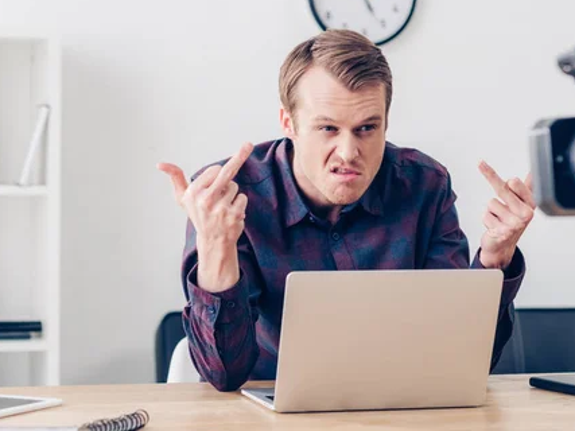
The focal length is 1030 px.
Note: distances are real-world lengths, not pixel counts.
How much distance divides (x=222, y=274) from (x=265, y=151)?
20.8 inches

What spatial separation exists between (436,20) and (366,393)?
182 cm

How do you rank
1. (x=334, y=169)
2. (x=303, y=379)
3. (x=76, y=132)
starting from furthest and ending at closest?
(x=76, y=132), (x=334, y=169), (x=303, y=379)

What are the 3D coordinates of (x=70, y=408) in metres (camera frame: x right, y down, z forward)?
(-0.32, 0.28, 1.52)

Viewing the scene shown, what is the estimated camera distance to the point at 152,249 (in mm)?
2910

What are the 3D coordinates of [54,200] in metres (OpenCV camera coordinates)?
(-0.58, -0.04, 2.60)

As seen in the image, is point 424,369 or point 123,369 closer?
point 424,369

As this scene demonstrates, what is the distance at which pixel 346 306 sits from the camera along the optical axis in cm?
143

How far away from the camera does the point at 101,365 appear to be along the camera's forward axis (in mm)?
2906

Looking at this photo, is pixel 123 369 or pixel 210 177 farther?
pixel 123 369

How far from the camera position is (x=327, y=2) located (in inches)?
118

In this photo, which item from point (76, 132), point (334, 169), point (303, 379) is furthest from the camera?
point (76, 132)

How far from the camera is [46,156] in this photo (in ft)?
8.75

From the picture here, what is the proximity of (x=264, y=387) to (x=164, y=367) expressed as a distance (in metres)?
1.05

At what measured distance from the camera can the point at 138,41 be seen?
288 centimetres

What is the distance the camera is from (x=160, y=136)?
2905mm

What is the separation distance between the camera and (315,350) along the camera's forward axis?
1.45 meters

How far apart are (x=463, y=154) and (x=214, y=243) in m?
1.58

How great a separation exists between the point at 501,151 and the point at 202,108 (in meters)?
0.92

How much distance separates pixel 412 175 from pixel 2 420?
39.5 inches

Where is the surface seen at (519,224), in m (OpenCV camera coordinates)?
(0.40, 0.02, 1.77)

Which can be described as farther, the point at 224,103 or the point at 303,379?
the point at 224,103

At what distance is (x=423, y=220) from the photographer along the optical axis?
2.07 meters
